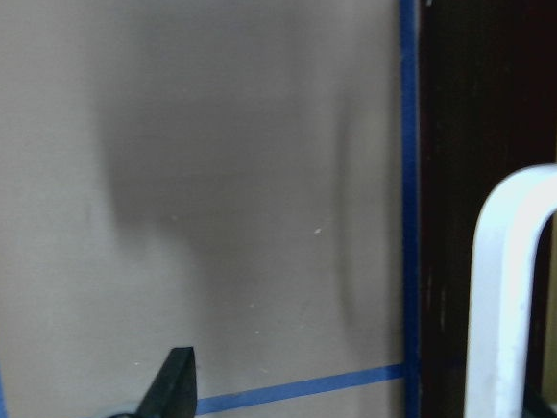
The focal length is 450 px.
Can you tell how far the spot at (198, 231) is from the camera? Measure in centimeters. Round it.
26
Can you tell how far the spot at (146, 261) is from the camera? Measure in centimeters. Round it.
25
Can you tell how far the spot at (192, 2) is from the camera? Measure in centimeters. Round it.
23
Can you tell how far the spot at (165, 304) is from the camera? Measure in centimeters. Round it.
26
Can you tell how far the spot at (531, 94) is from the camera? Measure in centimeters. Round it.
19
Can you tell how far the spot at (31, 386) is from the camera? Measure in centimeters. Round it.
25
